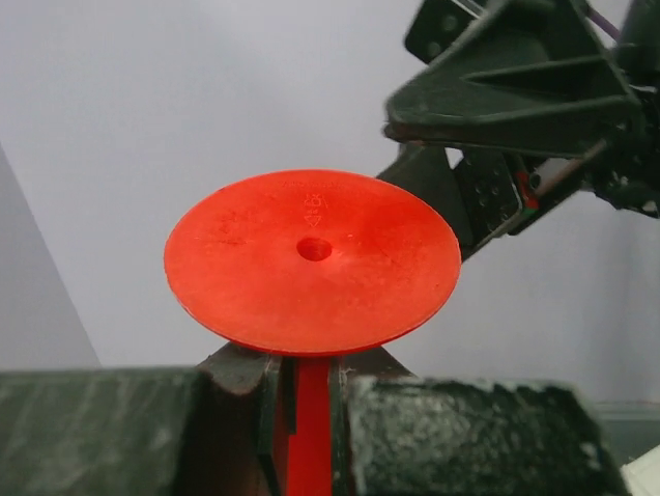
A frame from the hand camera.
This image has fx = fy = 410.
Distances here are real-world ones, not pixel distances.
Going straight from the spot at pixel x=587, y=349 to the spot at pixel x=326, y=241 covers 70.2 centimetres.
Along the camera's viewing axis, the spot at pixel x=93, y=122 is 62.9 centimetres out.
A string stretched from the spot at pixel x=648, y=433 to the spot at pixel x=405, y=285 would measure 75.8 centimetres.
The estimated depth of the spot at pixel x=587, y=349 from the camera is 64.6 centimetres.
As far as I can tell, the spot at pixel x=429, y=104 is 12.6 centimetres from the camera.
